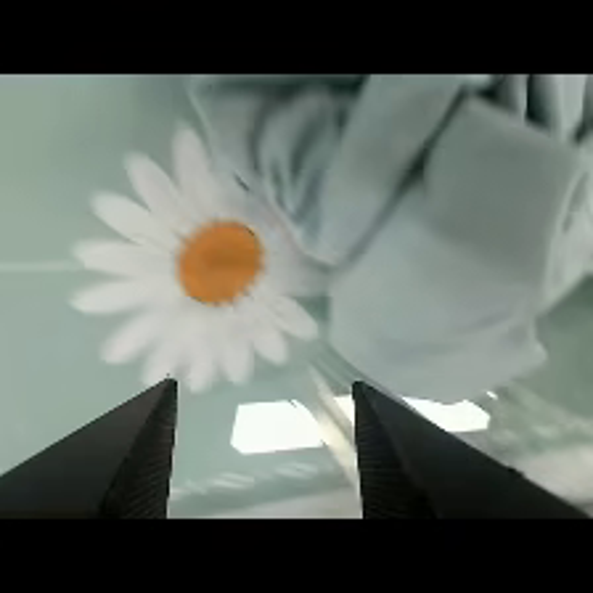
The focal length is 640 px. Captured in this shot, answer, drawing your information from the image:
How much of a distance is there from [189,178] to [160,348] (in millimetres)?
73

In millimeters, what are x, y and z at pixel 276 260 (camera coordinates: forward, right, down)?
(287, 0, -21)

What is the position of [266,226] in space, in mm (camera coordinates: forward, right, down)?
(281, -4, -35)

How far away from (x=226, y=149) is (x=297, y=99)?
3.8 centimetres

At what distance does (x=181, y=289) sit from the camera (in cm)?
27.2

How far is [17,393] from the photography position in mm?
257

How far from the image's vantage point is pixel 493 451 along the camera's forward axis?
386 millimetres

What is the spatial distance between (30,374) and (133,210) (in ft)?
0.26

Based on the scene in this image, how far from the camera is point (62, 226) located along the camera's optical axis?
247 mm

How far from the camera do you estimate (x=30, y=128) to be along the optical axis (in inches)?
9.24

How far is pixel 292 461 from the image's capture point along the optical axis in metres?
0.32

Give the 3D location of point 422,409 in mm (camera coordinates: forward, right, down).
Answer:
(348, 80, 56)

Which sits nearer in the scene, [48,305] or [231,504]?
[48,305]

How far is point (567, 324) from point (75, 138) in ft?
0.96

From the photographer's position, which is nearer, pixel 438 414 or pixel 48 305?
pixel 48 305

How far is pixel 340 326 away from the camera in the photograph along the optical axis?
29.6 cm

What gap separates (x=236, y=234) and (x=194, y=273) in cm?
2.5

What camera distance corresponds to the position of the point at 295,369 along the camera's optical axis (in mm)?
308

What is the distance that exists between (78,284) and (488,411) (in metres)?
0.24

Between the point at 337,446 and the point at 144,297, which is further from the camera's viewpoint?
the point at 337,446

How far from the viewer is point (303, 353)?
1.008 ft
